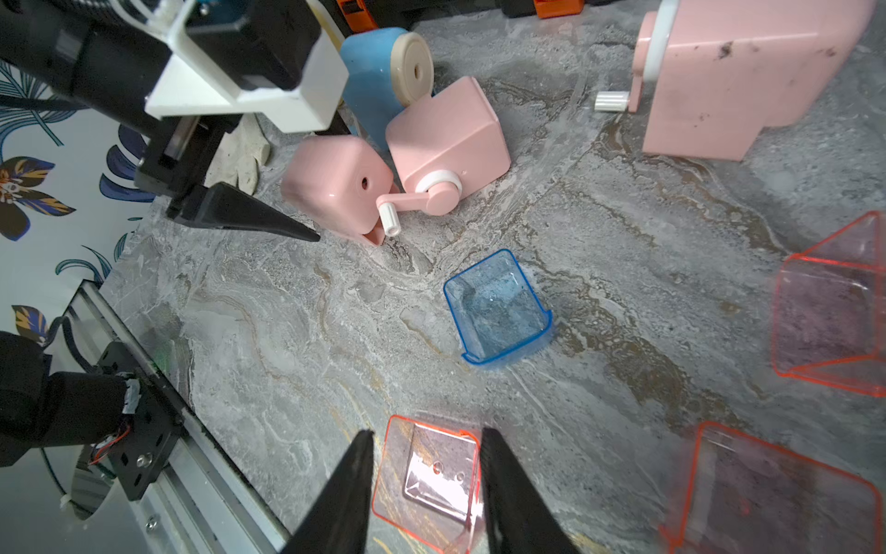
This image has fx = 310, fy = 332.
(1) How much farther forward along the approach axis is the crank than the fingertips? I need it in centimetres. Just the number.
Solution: 16.1
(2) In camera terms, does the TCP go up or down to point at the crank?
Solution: up
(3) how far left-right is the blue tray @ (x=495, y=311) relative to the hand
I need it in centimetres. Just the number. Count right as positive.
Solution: +4.4
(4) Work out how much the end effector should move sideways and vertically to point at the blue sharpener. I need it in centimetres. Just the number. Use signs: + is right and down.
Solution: -3.7, -10.8
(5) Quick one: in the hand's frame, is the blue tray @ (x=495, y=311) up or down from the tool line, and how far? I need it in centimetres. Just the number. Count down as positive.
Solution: +3.1
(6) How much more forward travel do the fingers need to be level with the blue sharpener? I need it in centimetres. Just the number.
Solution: 20.3
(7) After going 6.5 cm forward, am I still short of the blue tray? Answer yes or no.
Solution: Yes.
